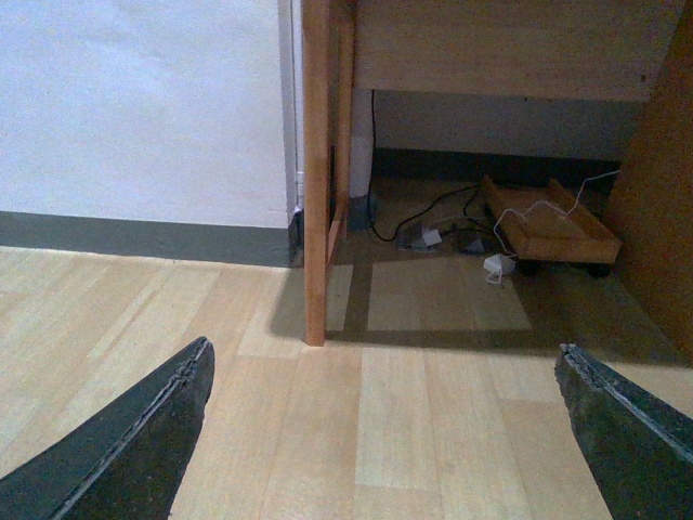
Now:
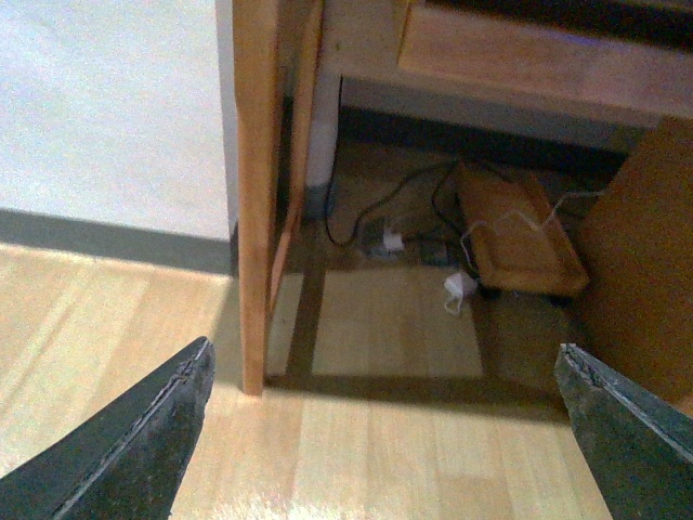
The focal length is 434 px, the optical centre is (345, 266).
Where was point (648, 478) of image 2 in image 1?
on the gripper
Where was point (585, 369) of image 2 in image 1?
on the gripper
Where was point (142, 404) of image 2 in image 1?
on the gripper
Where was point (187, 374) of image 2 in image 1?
on the gripper
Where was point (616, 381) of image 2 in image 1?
on the gripper
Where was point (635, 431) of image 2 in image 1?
on the gripper
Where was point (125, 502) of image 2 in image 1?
on the gripper
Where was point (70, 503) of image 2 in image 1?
on the gripper
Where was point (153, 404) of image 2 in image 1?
on the gripper
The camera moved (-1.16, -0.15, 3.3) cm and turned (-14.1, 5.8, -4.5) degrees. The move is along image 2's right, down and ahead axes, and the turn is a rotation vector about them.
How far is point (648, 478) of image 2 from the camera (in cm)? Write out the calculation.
In image 1: it moves with the camera, so can't triangulate
Depth ≈ 7.5 cm
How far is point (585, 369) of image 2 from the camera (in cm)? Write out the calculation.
In image 1: it moves with the camera, so can't triangulate
Depth ≈ 9.1 cm
